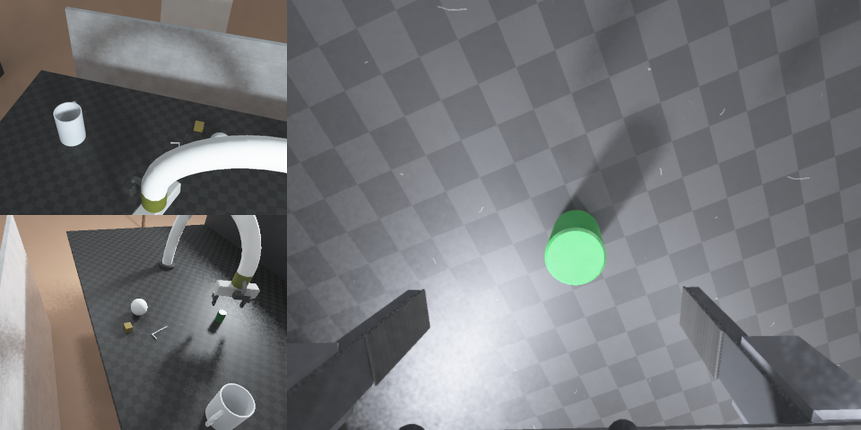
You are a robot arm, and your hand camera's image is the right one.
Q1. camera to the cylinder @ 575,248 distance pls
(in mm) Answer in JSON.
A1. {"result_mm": 124}

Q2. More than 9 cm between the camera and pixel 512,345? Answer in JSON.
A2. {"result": true}

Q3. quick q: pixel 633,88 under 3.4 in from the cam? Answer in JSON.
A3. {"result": false}

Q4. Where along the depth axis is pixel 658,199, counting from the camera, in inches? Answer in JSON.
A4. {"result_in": 6.4}

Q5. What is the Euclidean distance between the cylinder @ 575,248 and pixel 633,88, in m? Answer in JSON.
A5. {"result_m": 0.109}

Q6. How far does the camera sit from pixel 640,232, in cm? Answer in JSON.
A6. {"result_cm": 16.9}

